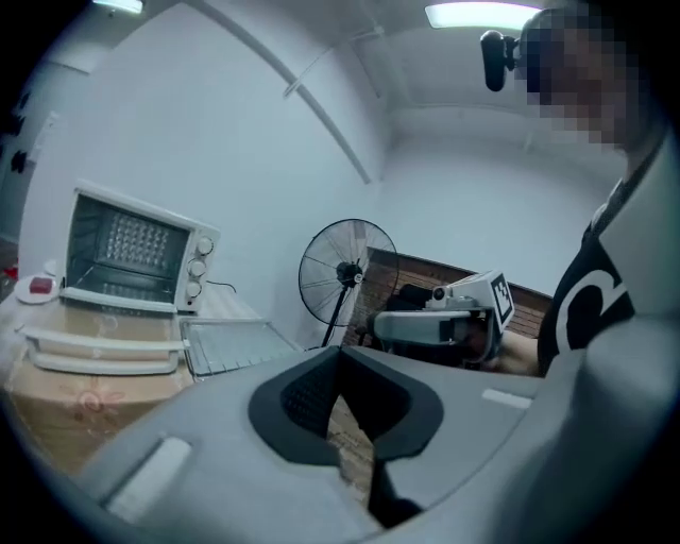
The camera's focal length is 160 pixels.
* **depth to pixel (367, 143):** 149.0 cm
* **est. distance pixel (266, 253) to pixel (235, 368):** 86.8 cm
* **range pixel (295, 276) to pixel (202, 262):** 95.4 cm
